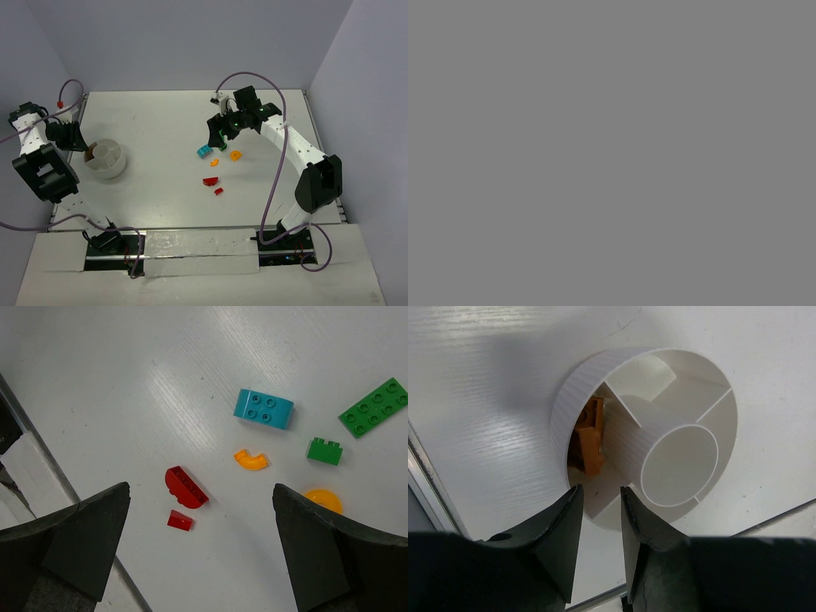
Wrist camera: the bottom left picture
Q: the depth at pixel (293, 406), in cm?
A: 29.5 centimeters
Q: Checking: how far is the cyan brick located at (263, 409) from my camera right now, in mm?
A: 270 millimeters
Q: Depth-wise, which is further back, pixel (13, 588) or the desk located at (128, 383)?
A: The desk located at (128, 383)
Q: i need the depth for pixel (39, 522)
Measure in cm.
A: 8.7 centimeters
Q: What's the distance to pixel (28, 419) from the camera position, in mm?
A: 433 millimeters
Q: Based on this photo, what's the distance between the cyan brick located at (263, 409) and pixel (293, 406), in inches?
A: 1.9 inches
